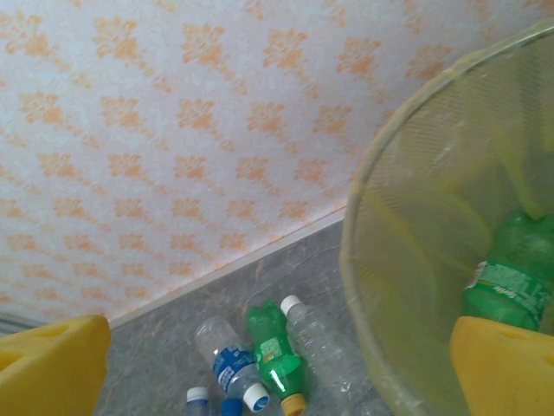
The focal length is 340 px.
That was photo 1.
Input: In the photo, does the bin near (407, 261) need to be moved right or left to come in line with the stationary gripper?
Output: left
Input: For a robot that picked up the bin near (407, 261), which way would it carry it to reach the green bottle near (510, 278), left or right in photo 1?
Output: right
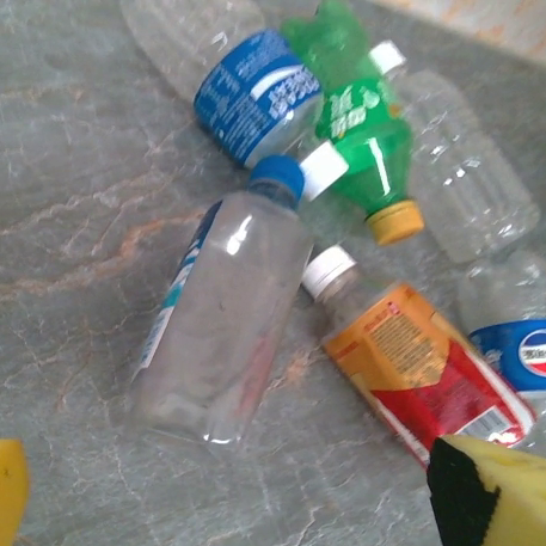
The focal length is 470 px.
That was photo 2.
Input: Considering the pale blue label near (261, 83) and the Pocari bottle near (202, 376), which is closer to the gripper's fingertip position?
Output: the Pocari bottle
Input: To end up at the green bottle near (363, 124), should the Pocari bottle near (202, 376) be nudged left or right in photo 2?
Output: right
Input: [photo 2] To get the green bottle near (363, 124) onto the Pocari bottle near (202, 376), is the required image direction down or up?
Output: down
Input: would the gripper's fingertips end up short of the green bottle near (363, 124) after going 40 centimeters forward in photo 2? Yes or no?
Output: no
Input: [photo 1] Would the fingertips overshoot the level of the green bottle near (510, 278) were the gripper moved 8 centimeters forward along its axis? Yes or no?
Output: no
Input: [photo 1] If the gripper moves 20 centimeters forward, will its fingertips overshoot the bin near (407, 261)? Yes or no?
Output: yes
